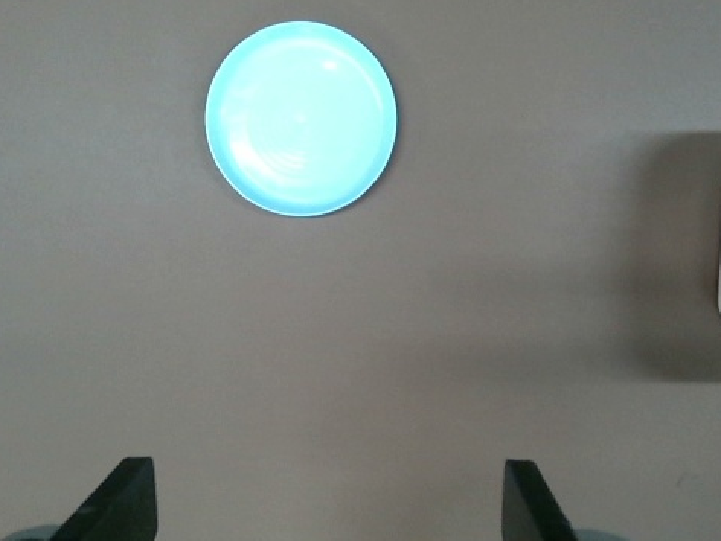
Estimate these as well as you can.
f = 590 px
What's nearer the camera in this picture, the point at 308,32 or the point at 537,496?

The point at 537,496

Depth to the point at 32,98, please. (Unit: centimetres) Round it.

Approx. 59 centimetres

The point at 38,122 is how far from the point at 554,313 in centimetres? Round it.

Approx. 56 centimetres

Tell me if the point at 38,122 is nearer to the camera than 130 centimetres.

Yep

The point at 554,313 is how far from the camera in centimetres? Round it.

Approx. 61 centimetres

Range to the point at 532,323 in centimetres? Round it.

Approx. 61 centimetres

